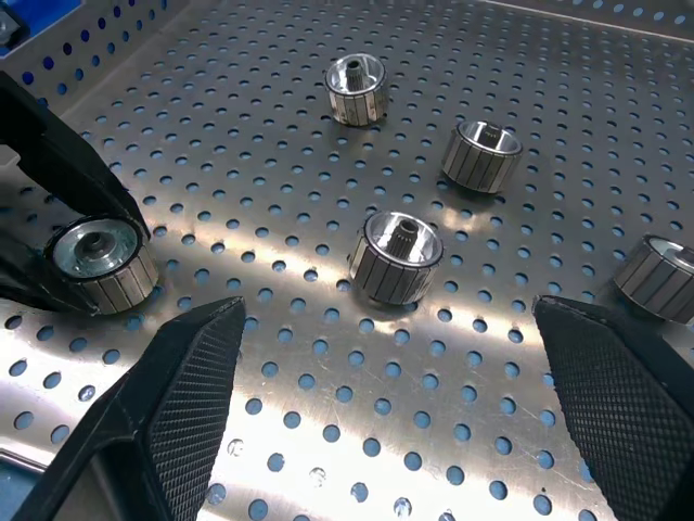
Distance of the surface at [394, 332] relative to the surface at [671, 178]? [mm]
210 millimeters
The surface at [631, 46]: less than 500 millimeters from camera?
Yes
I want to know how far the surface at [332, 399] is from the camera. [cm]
17.3 centimeters
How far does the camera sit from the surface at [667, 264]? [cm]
18.4 centimeters
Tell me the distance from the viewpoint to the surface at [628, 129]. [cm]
28.5 centimeters
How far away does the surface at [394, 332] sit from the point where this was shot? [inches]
7.5 inches
